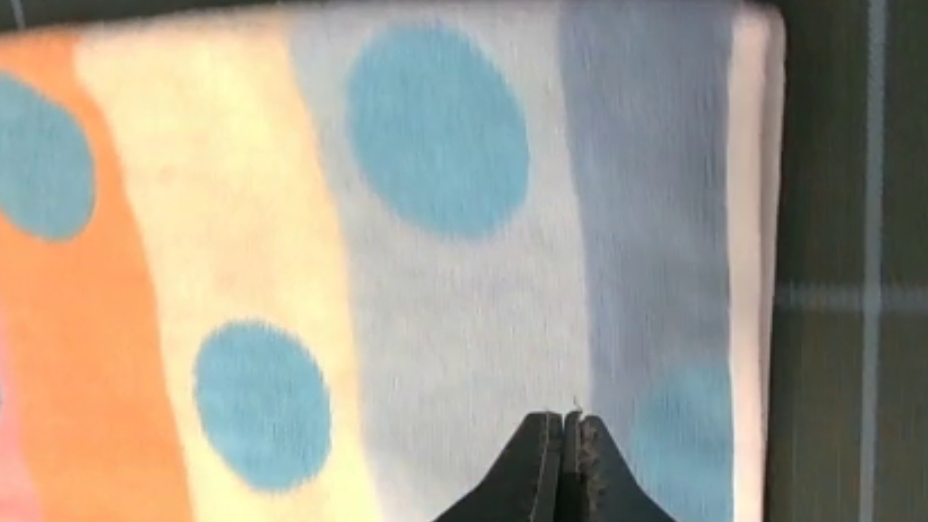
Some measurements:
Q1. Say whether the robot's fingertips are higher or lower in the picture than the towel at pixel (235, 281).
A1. Lower

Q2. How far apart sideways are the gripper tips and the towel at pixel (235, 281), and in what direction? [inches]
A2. 3.3 in left

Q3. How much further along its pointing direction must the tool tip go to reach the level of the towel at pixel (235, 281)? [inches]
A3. Approx. 2.7 in

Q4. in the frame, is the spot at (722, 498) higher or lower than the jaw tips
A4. Lower

